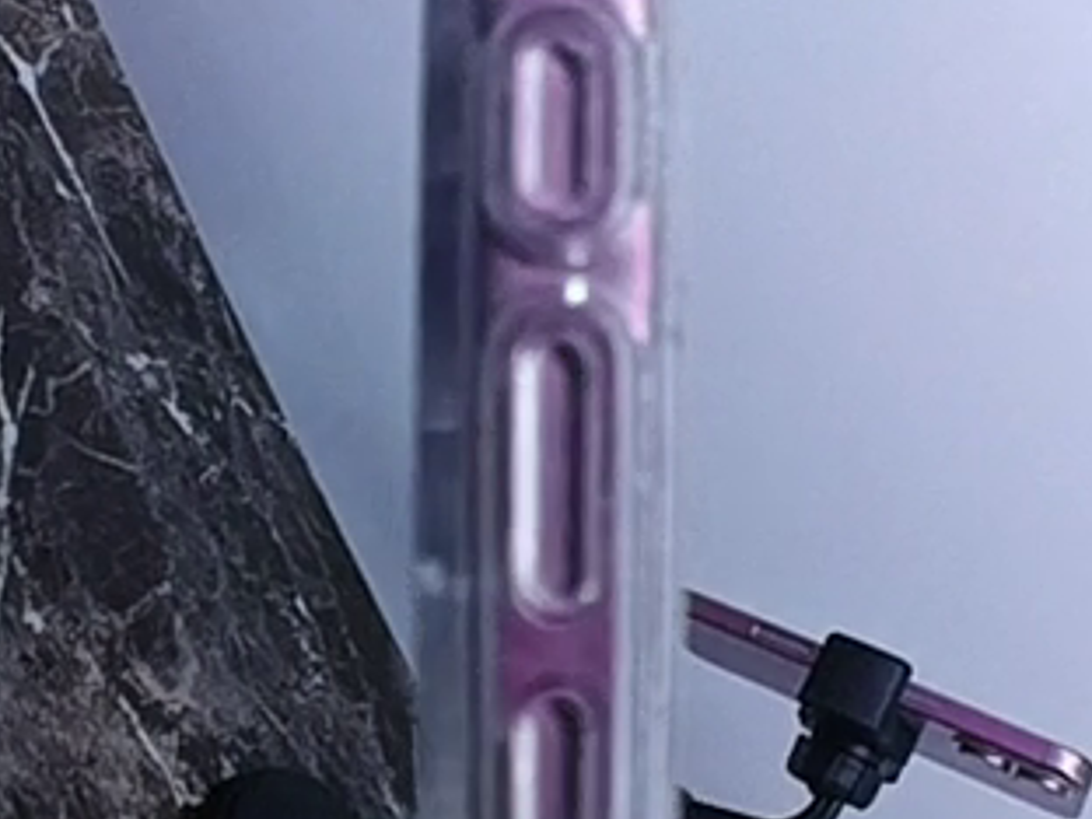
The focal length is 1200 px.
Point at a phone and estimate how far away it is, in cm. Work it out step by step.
Pixel: (547, 582)
Edges: (418, 584), (673, 584)
Span in the image = 673 − 418 = 255 px
Physical span ≈ 1.2 cm
Depth = focal length × physical span / span in the image = 1200 × 1.2 / 255 = 5.6 cm
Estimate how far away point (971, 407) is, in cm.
52.2
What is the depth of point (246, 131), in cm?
54.6
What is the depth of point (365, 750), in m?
0.510
